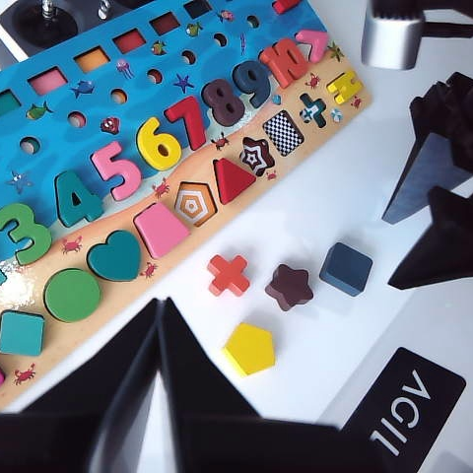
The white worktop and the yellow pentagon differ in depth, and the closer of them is the yellow pentagon.
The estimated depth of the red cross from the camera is 32 cm.
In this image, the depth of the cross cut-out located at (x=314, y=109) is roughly 41 cm.
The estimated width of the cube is 3 cm.
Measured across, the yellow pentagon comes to 3 cm.
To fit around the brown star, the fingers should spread 3 cm.
